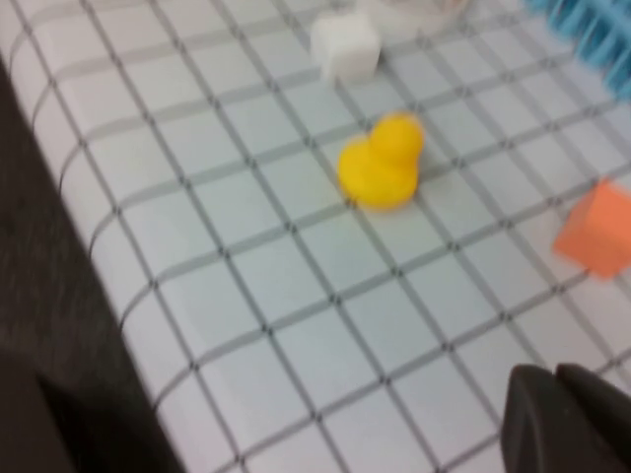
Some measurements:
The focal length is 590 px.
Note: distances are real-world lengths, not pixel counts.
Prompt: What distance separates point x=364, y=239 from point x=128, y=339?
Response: I'd say 6.4 inches.

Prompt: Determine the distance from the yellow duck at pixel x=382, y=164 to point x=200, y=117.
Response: Just about 5.2 inches.

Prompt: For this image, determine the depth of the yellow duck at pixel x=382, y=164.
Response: Estimated at 15.4 inches.

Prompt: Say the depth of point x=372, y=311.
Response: 14.8 inches or so.

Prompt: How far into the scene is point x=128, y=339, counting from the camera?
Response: Maybe 14.1 inches.

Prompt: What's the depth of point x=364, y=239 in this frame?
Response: Somewhere near 15.7 inches.

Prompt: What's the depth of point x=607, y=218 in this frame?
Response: Point x=607, y=218 sits about 15.3 inches away.

